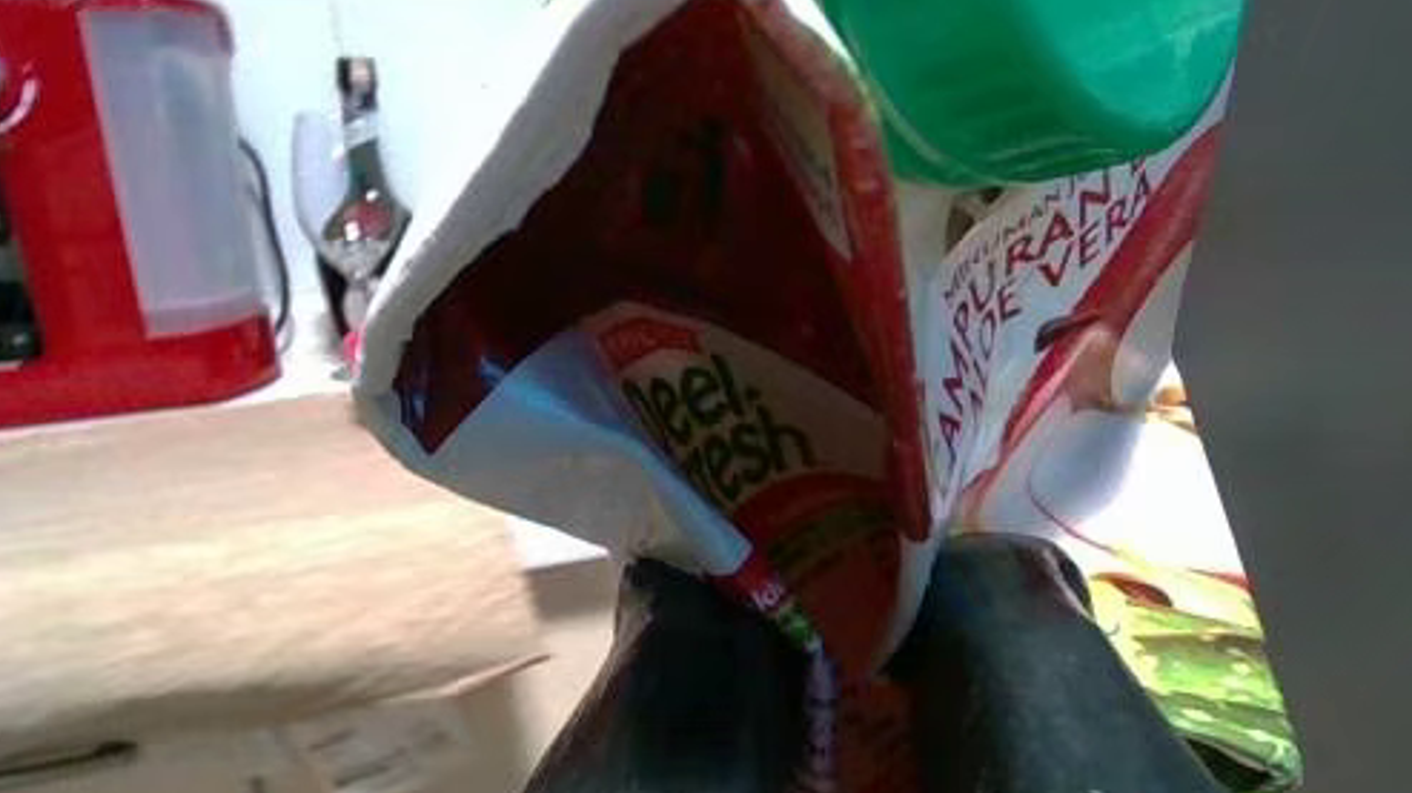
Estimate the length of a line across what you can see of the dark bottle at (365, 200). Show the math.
Real size ~ 18.9 cm
Opposite edges: (351, 328), (377, 95)
Size in pixels = sqrt((377 - 351)**2 + (328 - 95)**2) = 234 px
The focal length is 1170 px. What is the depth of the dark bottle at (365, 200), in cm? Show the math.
Distance from the camera = focal length * real size / size in pixels = 1170 * 18.9 / 234 = 94.5 cm
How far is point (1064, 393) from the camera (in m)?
0.121
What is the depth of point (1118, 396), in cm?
12.9
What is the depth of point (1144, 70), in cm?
6.8
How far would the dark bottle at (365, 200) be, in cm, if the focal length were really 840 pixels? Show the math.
Distance from the camera = focal length * real size / size in pixels = 840 * 18.9 / 234 = 67.8 cm
